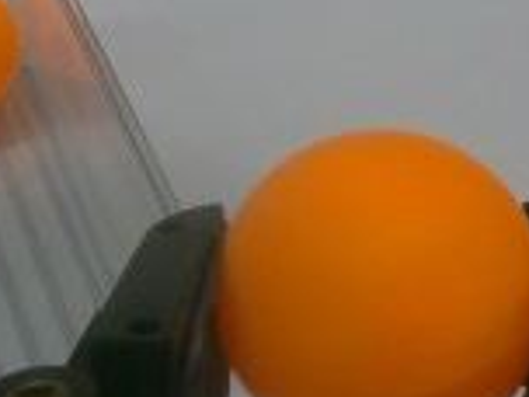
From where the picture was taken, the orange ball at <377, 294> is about seven centimetres away.
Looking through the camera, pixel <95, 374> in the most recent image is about seven centimetres away.
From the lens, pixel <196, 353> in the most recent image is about eight centimetres away.
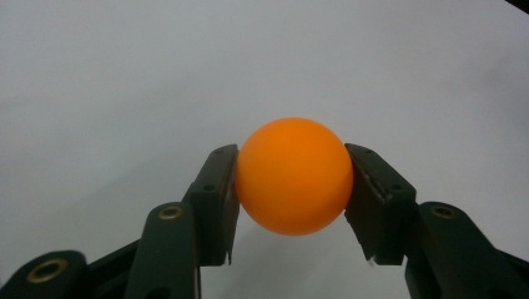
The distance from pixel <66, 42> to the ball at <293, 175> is twenty-two centimetres.
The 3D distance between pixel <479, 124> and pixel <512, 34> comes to nineteen centimetres.
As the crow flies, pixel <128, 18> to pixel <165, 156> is fourteen centimetres.
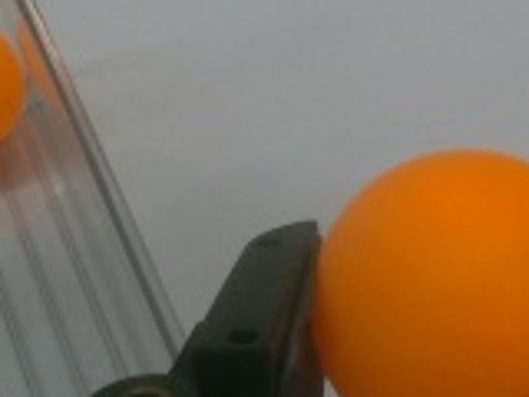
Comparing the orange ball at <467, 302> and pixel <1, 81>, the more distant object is pixel <1, 81>.
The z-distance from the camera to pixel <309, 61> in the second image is twenty-four centimetres.
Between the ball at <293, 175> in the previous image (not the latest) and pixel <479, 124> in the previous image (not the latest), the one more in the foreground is the ball at <293, 175> in the previous image (not the latest).
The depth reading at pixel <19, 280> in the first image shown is twenty centimetres.
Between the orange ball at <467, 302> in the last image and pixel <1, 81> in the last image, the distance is seventeen centimetres.
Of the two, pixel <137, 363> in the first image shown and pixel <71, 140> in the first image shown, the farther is pixel <71, 140> in the first image shown.
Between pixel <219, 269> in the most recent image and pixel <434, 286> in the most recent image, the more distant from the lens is pixel <219, 269> in the most recent image.
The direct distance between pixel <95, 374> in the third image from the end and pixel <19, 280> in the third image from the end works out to fourteen centimetres.
